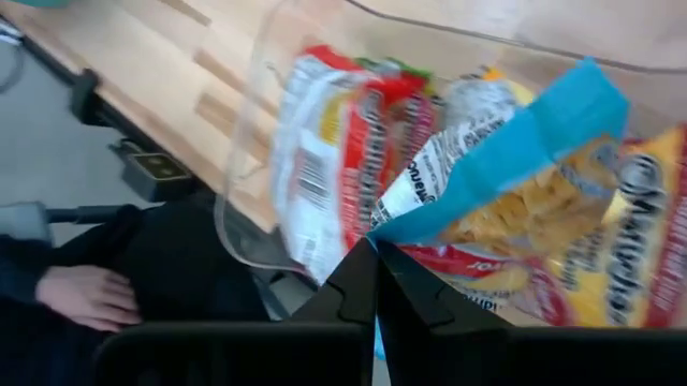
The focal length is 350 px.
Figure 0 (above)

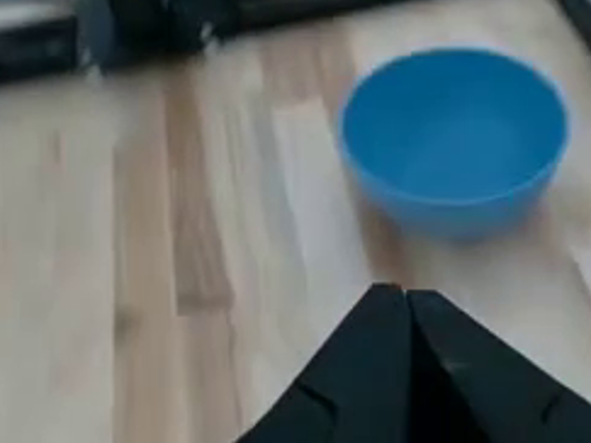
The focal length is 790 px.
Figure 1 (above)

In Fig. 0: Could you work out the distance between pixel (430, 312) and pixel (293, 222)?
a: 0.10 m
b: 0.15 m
b
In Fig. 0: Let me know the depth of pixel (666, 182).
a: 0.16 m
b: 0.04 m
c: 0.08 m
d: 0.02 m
a
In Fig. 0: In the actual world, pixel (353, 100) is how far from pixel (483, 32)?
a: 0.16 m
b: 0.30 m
a
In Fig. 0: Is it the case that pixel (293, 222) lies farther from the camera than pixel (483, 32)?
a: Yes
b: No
b
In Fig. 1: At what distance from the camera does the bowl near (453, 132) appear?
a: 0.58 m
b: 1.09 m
a
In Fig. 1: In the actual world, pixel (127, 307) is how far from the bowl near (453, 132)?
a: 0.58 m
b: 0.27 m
b
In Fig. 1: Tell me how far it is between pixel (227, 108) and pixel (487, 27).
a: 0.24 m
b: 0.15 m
a
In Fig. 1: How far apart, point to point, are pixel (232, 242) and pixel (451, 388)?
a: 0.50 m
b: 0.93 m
a
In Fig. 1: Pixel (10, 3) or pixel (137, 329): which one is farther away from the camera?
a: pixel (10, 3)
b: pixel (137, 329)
a
